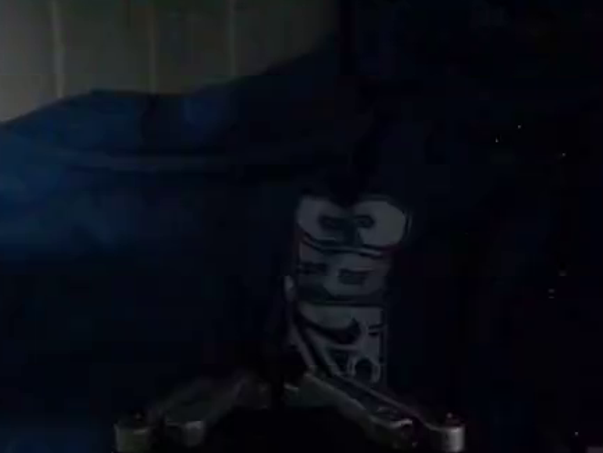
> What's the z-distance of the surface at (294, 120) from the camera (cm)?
The depth is 21.8 cm.
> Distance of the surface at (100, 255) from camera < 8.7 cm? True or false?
false
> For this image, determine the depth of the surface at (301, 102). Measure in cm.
I'd estimate 22.0 cm.
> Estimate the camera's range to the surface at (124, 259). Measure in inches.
Somewhere near 7.6 in.
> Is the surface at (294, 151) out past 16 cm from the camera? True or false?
true
